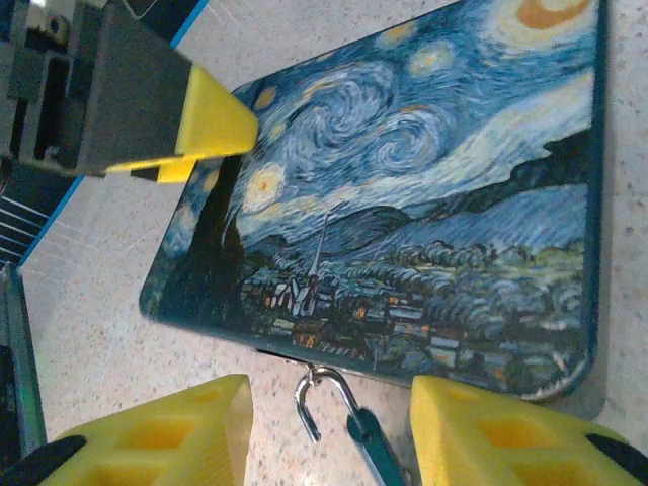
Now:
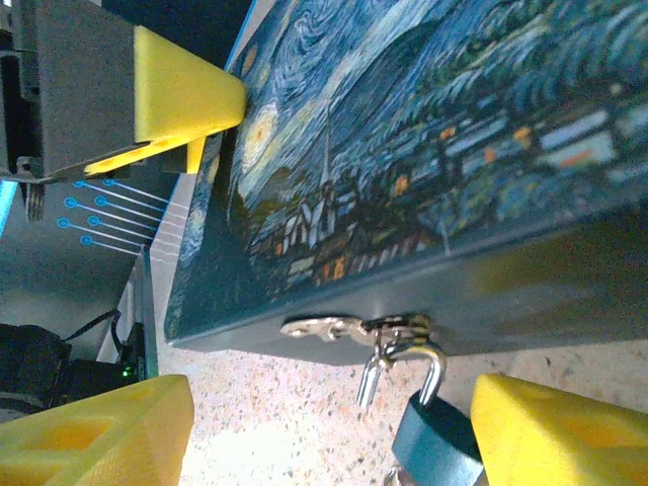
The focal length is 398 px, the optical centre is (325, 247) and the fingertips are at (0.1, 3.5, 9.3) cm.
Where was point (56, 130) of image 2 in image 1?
[98, 130]
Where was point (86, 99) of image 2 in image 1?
[134, 110]
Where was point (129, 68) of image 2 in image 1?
[179, 94]
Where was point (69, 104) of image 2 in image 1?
[116, 111]
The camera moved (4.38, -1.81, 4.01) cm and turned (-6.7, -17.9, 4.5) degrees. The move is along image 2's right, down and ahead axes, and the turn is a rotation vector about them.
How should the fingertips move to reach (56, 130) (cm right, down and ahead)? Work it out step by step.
In image 1: (98, 130)
Lens distortion: small
Corrected for the turn = (98, 130) rotated by (6.7, 17.9, -4.5) degrees = (228, 107)
Parallax in x = 228 - 56 = 172 px
Pixels from centre = 228 - 325 = -97 px
Depth = (focal length * move right - pixels from centre * move ahead) / parallax = (398 * 4.38 - (-97) * 4.01) / 172 = (1743.24 - (-388.97)) / 172 = 2132.21 / 172 = 12.4 cm
Right of the camera = (x - centre x) * depth / focal length = (56 - 325) * 12.4 / 398 = -8.4 cm
Down from the camera = (y - centre y) * depth / focal length = (130 - 247) * 12.4 / 398 = -3.6 cm
From the fingertips = (right, down, depth) - fingertips = (-8.4, -3.6, 12.4) - (0.1, 3.5, 9.3) = (-8.5, -7.1, 3.1) cm
Between the fingers? no
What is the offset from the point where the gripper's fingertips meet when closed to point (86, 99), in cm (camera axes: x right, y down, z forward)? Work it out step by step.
In image 1: (134, 110)
Lens distortion: small
Corrected for the turn = (134, 110) rotated by (6.7, 17.9, -4.5) degrees = (255, 82)
Parallax in x = 255 - 86 = 169 px
Pixels from centre = 255 - 325 = -70 px
Depth = (focal length * move right - pixels from centre * move ahead) / parallax = (398 * 4.38 - (-70) * 4.01) / 169 = (1743.24 - (-280.7)) / 169 = 2023.94 / 169 = 12.0 cm
Right of the camera = (x - centre x) * depth / focal length = (86 - 325) * 12.0 / 398 = -7.2 cm
Down from the camera = (y - centre y) * depth / focal length = (99 - 247) * 12.0 / 398 = -4.5 cm
From the fingertips = (right, down, depth) - fingertips = (-7.2, -4.5, 12.0) - (0.1, 3.5, 9.3) = (-7.3, -8.0, 2.7) cm
Between the fingers? no
